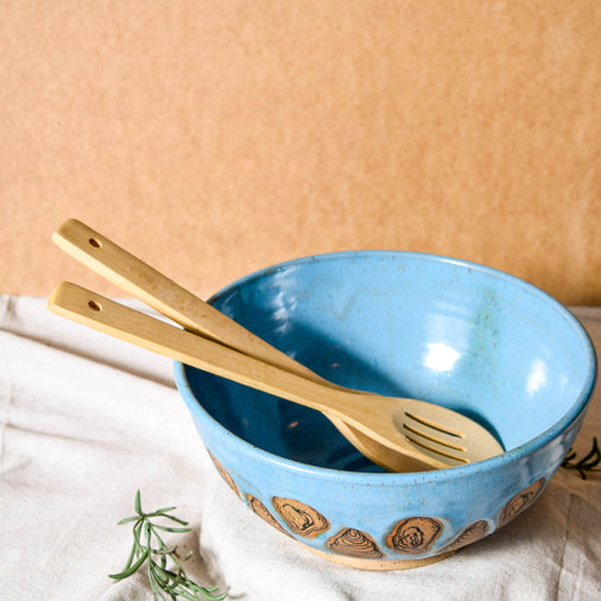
So which is further, the wooden utensil handle near (188, 348) or the blue ceramic bowl? -> The blue ceramic bowl
With the gripper opened to 400 mm, will the blue ceramic bowl fit between the fingers? -> Yep
Is the wooden utensil handle near (188, 348)'s width under 30 mm? -> Yep
What distance is the bowl base from the camera at? -> About 798 mm
How long is the wooden utensil handle near (188, 348) in actual size? -> About 187 mm
how long the bowl rim in real life -> About 232 mm
what's the real distance the blue ceramic bowl near (403, 358) to the bowl base near (378, 562) -> About 190 mm
